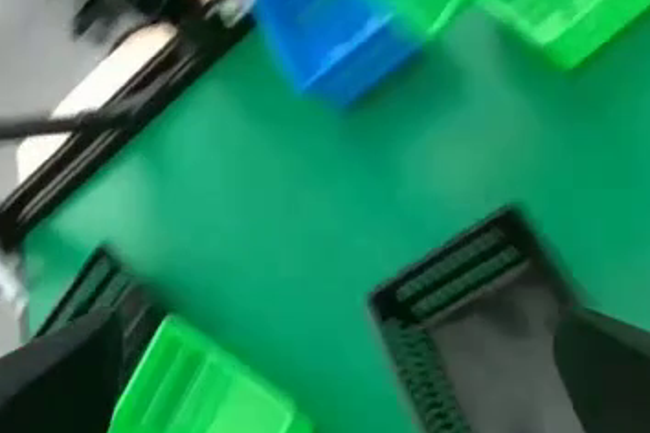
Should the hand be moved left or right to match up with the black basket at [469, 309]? right
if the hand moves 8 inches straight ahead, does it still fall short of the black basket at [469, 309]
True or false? true
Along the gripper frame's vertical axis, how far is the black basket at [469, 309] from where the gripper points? 5.2 inches down
